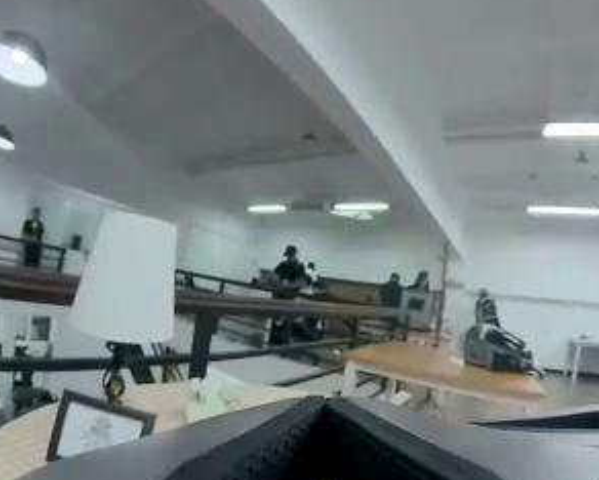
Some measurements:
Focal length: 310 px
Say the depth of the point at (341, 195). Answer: About 5.98 m.
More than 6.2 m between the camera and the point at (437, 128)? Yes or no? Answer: No.
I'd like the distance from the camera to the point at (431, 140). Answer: About 3.40 m.
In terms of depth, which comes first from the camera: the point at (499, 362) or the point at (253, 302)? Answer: The point at (253, 302).
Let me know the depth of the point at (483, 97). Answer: About 3.11 m.
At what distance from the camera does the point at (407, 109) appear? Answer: About 2.63 m.
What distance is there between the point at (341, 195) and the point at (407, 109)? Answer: About 3.37 m.
